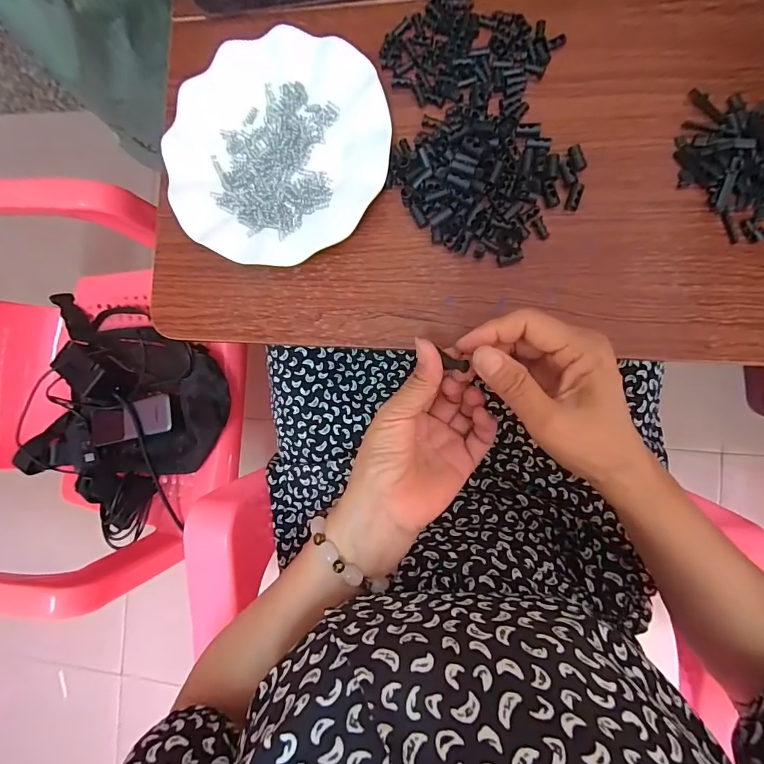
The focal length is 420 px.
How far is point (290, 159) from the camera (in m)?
0.34
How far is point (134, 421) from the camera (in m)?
0.57
